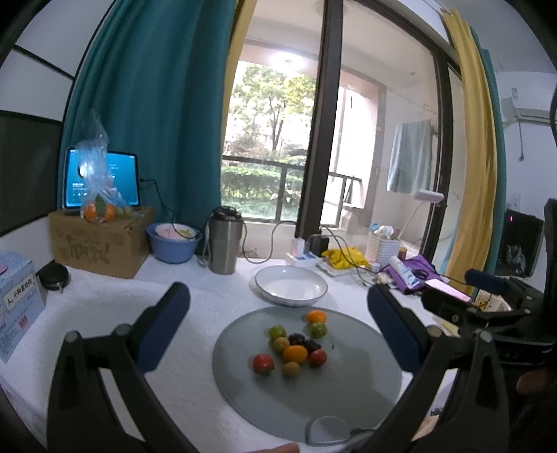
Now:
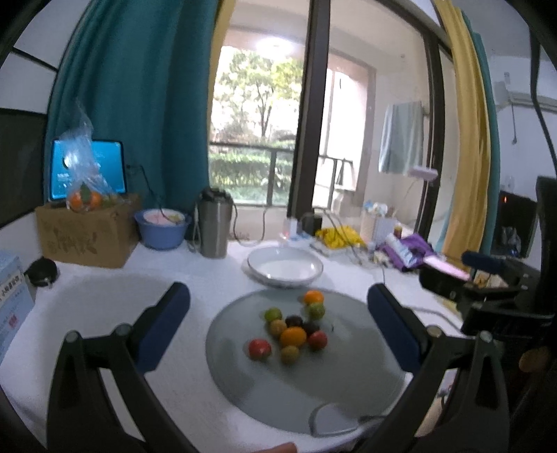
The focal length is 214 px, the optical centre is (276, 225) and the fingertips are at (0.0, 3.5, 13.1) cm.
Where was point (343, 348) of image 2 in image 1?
[341, 366]
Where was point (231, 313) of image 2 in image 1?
[237, 329]
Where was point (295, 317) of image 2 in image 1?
[298, 335]
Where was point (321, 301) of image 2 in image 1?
[323, 321]
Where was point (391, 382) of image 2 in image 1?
[382, 401]
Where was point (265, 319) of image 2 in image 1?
[269, 336]
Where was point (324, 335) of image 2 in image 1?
[324, 352]
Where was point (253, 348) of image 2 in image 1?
[257, 363]
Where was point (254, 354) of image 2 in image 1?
[258, 368]
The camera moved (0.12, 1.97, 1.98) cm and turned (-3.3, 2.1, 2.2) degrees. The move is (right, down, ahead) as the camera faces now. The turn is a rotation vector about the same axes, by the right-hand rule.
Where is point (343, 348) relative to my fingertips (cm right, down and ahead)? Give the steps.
Same point in image 1: (341, 366)
Lens distortion: too large to triangulate
Depth ≈ 27.2 cm
Right of the camera ≈ 10.2 cm
Down from the camera ≈ 18.7 cm
From the fingertips = (right, down, depth) - fingertips = (10.2, 18.7, 27.2) - (0.0, 3.5, 13.1) = (10.2, 15.2, 14.1) cm
Between the fingers? no
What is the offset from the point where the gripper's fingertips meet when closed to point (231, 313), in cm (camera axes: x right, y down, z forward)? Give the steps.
Same point in image 1: (237, 329)
Lens distortion: too large to triangulate
Depth ≈ 33.2 cm
Right of the camera ≈ -7.5 cm
Down from the camera ≈ 14.9 cm
From the fingertips = (right, down, depth) - fingertips = (-7.5, 14.9, 33.2) - (0.0, 3.5, 13.1) = (-7.5, 11.4, 20.1) cm
Between the fingers? no
